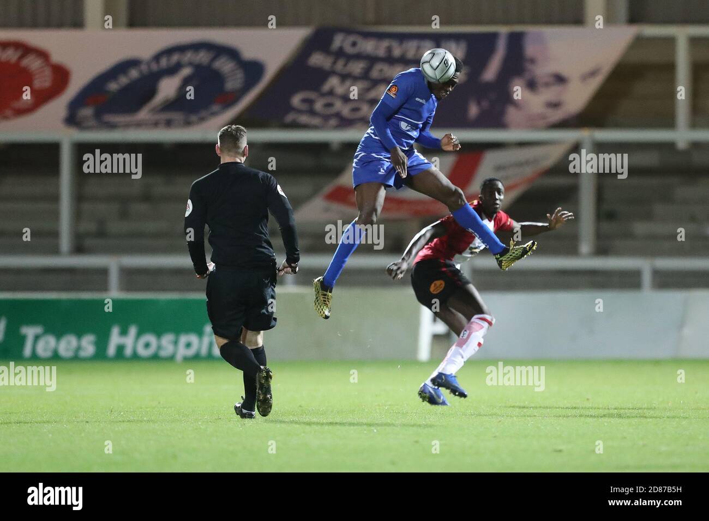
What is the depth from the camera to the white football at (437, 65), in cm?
877.3
